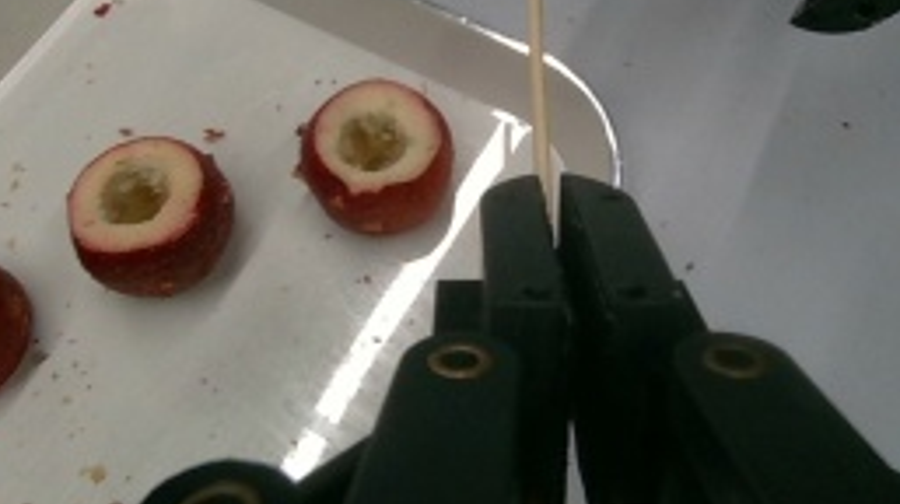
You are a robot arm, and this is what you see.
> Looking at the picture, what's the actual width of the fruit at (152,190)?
3.0 cm
